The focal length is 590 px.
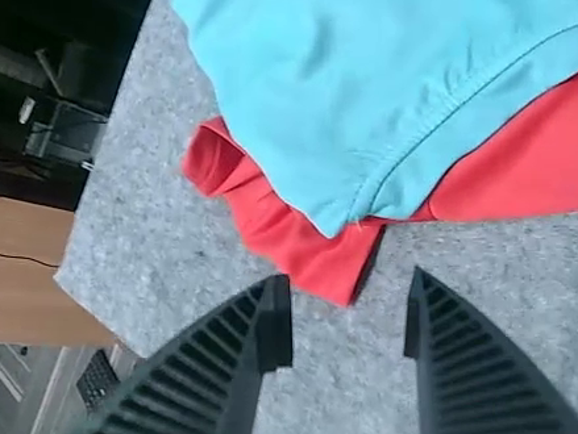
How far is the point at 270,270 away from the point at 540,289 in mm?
147

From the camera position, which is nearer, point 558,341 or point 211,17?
point 558,341

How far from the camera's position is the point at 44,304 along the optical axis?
138.8cm

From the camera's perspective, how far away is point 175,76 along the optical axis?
427mm

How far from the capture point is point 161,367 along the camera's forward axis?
10.2 centimetres

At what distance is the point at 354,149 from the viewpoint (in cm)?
27.0

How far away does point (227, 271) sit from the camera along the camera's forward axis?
352 millimetres

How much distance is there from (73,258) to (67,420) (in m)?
1.274

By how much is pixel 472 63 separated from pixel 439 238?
0.079 metres

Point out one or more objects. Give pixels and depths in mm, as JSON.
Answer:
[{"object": "red shirt", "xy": [524, 165], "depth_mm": 239}]

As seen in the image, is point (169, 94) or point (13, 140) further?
point (13, 140)

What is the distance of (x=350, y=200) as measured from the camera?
10.10 inches

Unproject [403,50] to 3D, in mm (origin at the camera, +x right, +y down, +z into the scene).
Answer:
(54, -79, 275)

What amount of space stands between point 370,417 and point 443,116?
5.49 inches

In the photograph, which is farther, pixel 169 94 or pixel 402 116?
pixel 169 94

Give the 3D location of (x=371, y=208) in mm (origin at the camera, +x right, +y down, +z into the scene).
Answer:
(36, -4, 257)

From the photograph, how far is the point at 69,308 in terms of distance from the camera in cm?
142.6

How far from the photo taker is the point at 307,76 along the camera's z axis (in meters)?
0.289
